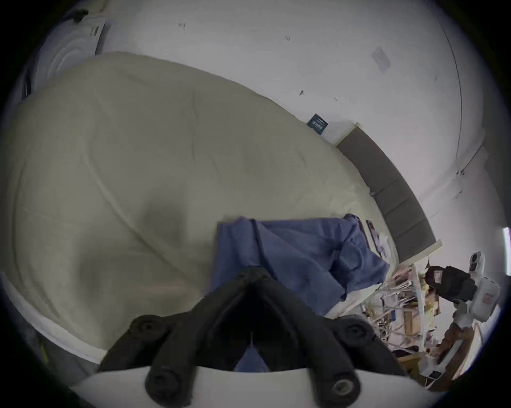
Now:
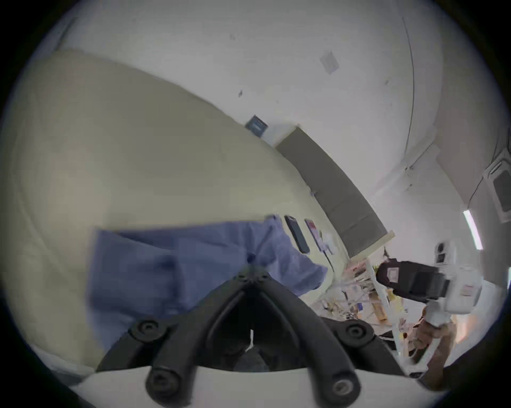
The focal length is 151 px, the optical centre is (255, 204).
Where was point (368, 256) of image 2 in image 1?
[414, 264]
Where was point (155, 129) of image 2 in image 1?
[245, 128]
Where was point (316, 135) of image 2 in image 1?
[373, 134]
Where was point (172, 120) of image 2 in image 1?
[254, 119]
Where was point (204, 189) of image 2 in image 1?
[297, 187]
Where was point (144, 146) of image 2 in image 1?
[242, 144]
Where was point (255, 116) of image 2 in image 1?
[316, 115]
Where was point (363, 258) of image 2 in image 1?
[409, 265]
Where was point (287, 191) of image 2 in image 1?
[352, 192]
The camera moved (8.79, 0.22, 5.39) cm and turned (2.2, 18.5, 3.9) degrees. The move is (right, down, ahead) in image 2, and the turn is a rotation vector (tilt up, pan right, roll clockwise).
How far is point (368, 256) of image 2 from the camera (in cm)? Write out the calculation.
Same point in image 1: (414, 264)
Lens distortion: too large to triangulate
Estimated depth ≈ 70.4 cm
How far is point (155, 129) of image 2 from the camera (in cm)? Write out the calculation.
Same point in image 1: (245, 128)
Lens distortion: too large to triangulate
Estimated depth ≈ 28.3 cm
